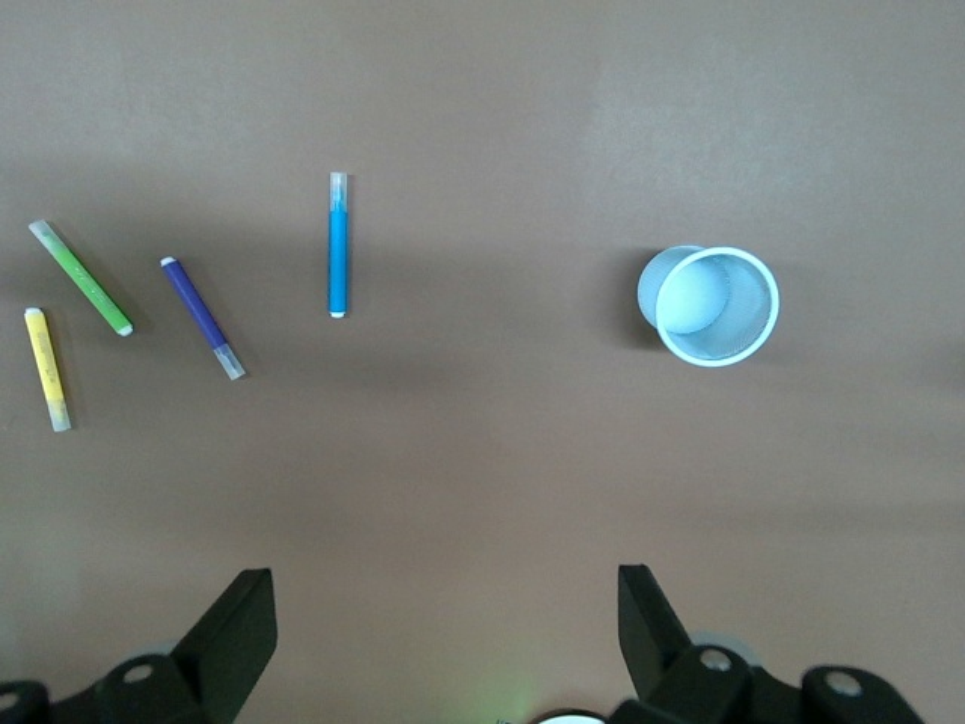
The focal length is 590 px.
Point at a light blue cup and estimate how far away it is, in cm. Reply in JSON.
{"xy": [712, 300], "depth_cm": 51.9}
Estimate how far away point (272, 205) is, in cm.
54.1
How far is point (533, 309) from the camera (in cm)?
54.3
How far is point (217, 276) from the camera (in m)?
0.56
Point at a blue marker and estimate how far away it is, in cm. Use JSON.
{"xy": [172, 267], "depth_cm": 55.5}
